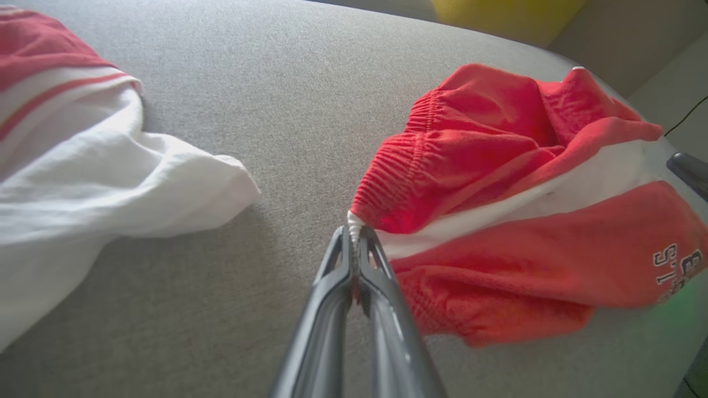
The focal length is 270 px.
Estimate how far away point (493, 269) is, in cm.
12.4
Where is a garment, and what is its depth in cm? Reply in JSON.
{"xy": [537, 231], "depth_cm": 14.4}
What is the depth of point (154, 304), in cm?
9.9
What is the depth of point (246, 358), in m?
0.099
